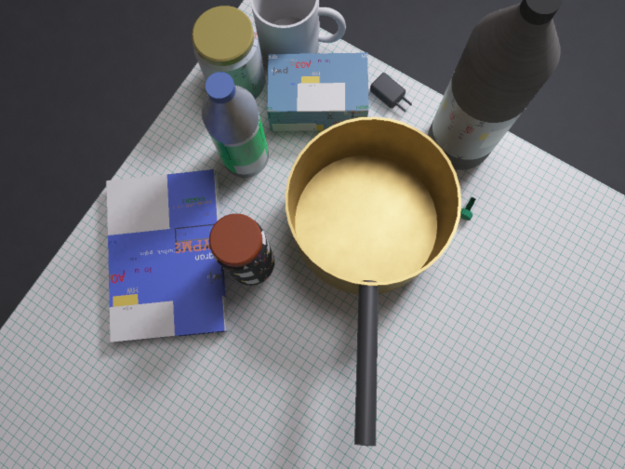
Operator: Estimate the camera's range to the jar at (x=229, y=47). (Unit: cm) Tell me briefly.
Robot: Depth: 69.8 cm.
Operator: Find the depth of the plug at (x=389, y=91). (Unit: cm) Tell me briefly.
Robot: It's about 79.5 cm away.
Operator: Which is nearest the camera out of the spot at (x=395, y=59) and the mug at (x=296, y=33)? Tell me briefly.
Robot: The mug at (x=296, y=33) is closest.
